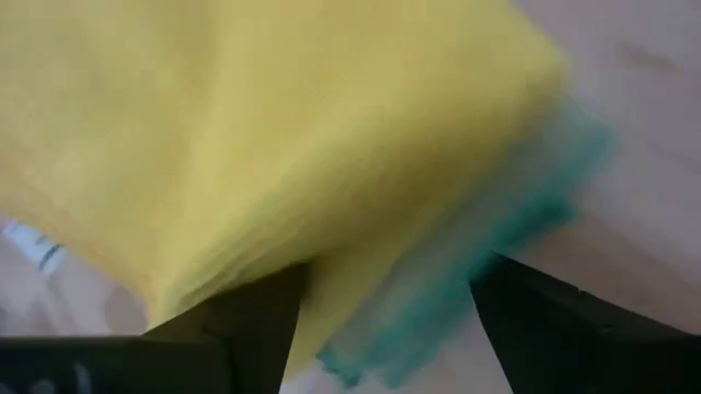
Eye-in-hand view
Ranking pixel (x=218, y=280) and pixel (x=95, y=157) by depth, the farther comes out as pixel (x=95, y=157).
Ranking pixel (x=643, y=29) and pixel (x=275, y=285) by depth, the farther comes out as pixel (x=643, y=29).
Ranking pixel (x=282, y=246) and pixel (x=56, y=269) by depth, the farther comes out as pixel (x=56, y=269).
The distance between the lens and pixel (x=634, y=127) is 0.118 m.
